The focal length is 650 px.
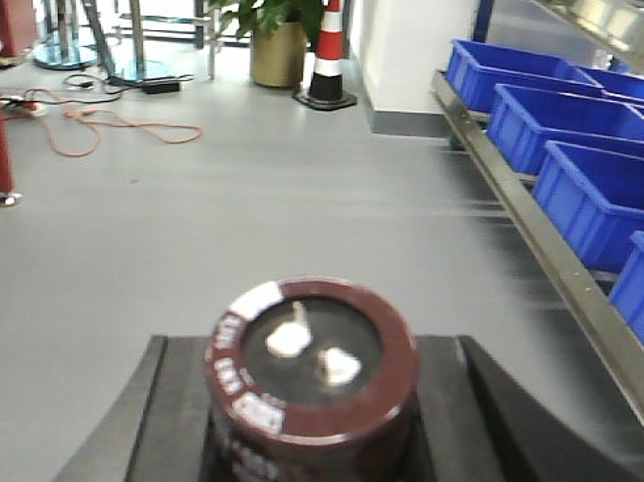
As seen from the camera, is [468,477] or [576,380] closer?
[468,477]

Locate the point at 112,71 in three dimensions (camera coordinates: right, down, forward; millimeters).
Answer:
(-1004, -814, 3072)

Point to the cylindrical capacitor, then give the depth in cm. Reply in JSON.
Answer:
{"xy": [312, 352], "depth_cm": 10.1}

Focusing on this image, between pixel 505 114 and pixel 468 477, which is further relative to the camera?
pixel 505 114

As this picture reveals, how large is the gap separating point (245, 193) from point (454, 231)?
75.1cm

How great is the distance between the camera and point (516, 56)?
95.94 inches

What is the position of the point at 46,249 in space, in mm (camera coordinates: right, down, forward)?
(-834, 25, 1970)

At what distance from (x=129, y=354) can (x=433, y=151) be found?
162.3 cm

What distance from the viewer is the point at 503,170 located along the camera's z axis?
74.33 inches

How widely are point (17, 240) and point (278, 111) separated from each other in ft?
4.663

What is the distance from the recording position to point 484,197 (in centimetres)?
244.8

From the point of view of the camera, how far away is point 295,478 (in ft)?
0.317

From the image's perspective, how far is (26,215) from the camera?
2.131m

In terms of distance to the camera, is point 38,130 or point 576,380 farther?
point 38,130

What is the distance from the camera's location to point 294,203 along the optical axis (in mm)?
2314

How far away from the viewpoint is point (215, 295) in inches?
72.74

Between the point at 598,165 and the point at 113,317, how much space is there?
129.4 cm

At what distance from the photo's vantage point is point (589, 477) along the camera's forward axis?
84 mm
